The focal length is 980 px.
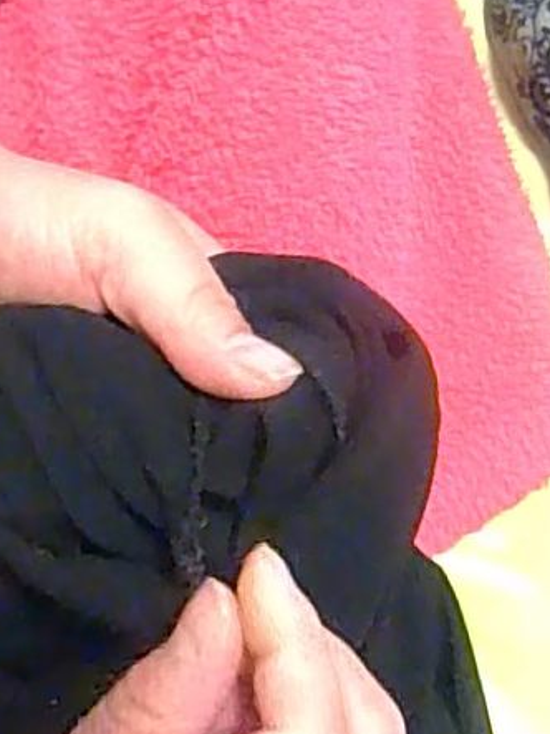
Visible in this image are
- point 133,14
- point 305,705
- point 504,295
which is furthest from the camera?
point 504,295

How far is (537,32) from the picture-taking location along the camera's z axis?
41.4 cm

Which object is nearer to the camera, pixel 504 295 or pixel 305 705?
pixel 305 705

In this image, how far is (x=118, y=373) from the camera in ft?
0.76

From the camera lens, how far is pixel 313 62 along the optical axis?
309 millimetres

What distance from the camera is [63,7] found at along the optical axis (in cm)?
28.6

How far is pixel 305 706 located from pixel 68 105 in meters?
0.19

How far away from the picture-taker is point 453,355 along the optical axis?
15.33 inches

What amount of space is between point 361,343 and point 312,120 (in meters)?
0.11

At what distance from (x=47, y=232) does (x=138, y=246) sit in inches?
0.82

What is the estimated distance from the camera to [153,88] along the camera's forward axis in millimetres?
316

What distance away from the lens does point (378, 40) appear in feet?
1.04

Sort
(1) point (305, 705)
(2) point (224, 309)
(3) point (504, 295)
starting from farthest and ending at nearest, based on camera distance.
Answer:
1. (3) point (504, 295)
2. (2) point (224, 309)
3. (1) point (305, 705)

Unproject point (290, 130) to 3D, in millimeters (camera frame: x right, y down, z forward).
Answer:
(5, -77, 313)

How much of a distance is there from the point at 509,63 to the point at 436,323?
149 mm

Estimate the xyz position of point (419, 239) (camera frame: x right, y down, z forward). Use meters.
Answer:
(0.058, -0.051, 0.389)

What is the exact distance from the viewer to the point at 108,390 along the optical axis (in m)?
0.23

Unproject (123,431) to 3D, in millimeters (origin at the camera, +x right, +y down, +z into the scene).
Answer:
(-34, 13, 234)

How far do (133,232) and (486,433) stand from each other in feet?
0.67

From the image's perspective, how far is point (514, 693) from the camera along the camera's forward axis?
42.0cm

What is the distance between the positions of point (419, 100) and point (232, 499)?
203 millimetres

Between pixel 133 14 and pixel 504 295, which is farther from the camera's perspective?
pixel 504 295
